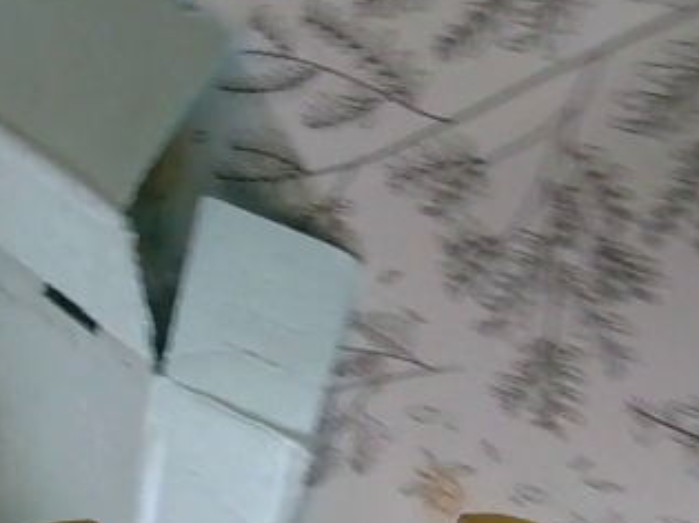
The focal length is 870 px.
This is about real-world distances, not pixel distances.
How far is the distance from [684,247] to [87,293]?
0.411 feet

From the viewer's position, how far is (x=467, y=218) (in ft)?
0.47

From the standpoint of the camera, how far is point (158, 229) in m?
0.20

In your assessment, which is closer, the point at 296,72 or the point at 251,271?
the point at 296,72

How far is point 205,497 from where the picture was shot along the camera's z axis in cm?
20.8

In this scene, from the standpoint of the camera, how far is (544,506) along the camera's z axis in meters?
0.15

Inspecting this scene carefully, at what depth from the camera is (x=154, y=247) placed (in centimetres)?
19.8

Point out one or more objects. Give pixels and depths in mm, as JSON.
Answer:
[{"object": "paper box", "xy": [32, 36], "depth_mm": 177}]

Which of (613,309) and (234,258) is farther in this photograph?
(234,258)

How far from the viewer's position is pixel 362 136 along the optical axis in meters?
0.15

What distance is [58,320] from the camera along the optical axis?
21.8 centimetres

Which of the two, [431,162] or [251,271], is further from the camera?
[251,271]

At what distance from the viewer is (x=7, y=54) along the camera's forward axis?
178 mm

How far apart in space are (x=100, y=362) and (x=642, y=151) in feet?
0.46

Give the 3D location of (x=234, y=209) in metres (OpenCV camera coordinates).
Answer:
(-0.023, -0.011, 0.173)

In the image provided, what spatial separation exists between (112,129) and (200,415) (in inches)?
2.73

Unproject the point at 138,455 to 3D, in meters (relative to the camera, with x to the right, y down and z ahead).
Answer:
(-0.053, 0.049, 0.216)

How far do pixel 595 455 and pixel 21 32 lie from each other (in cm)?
14.0
